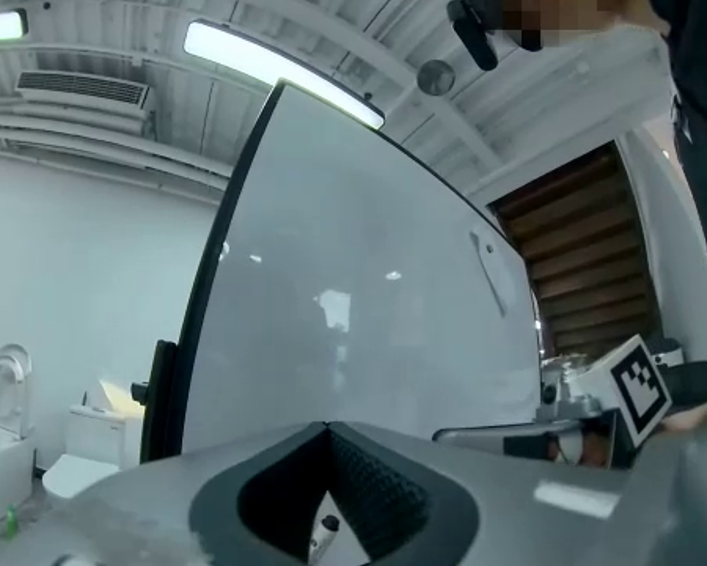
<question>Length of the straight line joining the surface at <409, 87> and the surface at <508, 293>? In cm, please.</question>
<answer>124.2</answer>
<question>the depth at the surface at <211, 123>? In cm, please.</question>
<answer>152.0</answer>
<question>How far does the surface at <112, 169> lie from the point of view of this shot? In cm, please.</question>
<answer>138.6</answer>
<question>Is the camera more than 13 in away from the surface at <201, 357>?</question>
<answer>No</answer>
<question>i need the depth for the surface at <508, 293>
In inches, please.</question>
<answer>30.8</answer>
